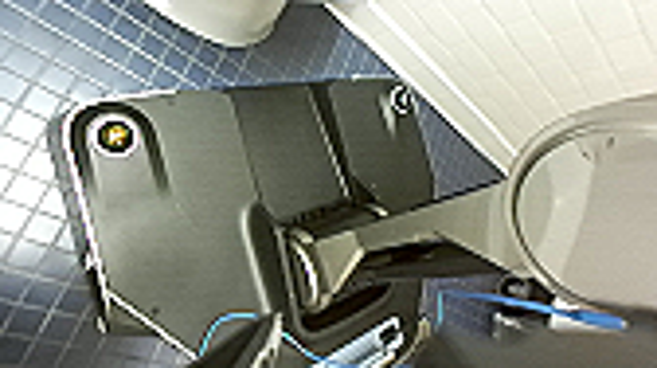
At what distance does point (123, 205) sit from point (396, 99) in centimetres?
54.9

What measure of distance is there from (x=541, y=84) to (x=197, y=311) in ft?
3.611

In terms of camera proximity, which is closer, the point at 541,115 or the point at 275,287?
the point at 275,287

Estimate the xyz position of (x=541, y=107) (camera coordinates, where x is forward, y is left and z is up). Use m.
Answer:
(1.126, -0.705, 0.277)

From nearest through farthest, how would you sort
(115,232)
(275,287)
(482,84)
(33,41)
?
(115,232)
(275,287)
(33,41)
(482,84)

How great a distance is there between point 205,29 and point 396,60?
0.625 m

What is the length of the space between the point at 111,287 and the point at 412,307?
0.520 meters

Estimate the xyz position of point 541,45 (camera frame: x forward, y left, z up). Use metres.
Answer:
(0.906, -0.568, 0.386)

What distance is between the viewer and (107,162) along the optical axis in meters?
0.441

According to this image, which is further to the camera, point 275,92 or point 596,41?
point 596,41

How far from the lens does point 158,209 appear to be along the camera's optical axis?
469mm

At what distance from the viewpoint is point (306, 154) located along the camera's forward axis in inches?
25.34

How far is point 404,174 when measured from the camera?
0.730m

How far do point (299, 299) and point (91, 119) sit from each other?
367mm

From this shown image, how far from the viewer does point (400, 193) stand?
0.715m

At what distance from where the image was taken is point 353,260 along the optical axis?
435 millimetres

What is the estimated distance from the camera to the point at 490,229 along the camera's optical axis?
0.959 ft

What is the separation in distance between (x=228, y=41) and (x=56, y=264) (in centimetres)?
58.8

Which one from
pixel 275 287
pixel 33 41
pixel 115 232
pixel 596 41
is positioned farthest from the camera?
pixel 596 41

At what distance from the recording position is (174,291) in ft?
1.523

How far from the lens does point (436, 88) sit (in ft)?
3.976

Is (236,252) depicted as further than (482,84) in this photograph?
No

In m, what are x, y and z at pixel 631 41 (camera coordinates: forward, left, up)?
(0.808, -0.717, 0.354)
